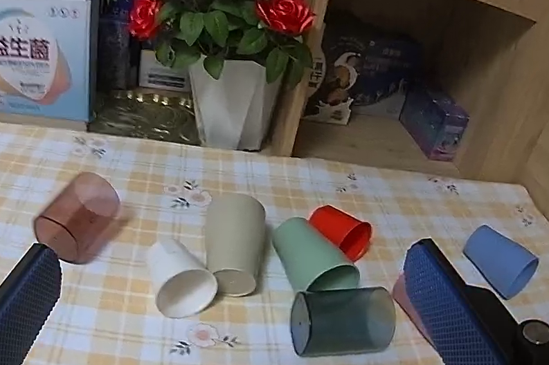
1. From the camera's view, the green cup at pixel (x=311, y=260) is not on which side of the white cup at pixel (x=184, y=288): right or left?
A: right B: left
B
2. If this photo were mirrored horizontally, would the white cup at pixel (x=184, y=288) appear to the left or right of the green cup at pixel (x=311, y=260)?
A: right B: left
A
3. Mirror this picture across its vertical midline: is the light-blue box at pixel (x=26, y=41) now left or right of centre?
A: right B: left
A
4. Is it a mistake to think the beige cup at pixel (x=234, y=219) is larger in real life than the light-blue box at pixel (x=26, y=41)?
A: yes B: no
A
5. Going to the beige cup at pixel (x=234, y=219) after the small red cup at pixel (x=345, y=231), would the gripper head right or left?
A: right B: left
B
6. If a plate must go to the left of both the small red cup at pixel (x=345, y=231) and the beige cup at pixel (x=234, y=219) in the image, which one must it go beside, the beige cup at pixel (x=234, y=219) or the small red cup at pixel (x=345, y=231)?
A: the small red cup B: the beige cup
B
